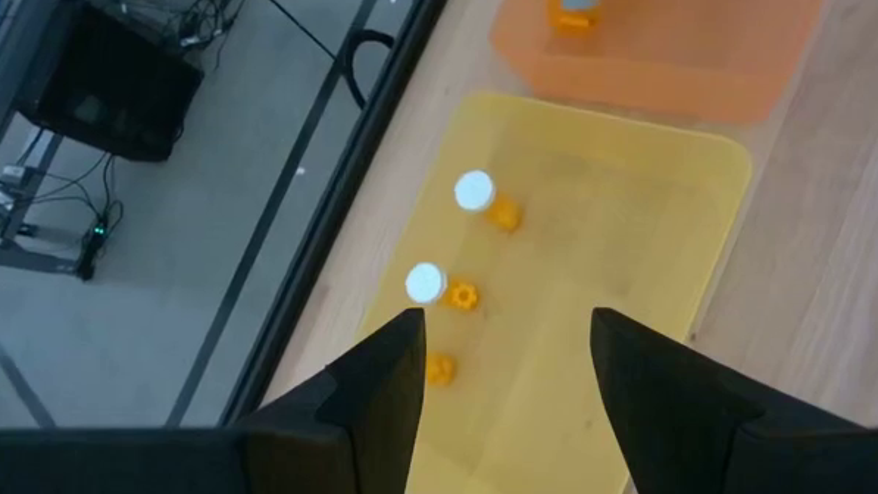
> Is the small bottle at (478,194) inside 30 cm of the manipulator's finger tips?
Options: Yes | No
Yes
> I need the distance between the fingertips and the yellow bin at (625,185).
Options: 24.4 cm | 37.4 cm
24.4 cm
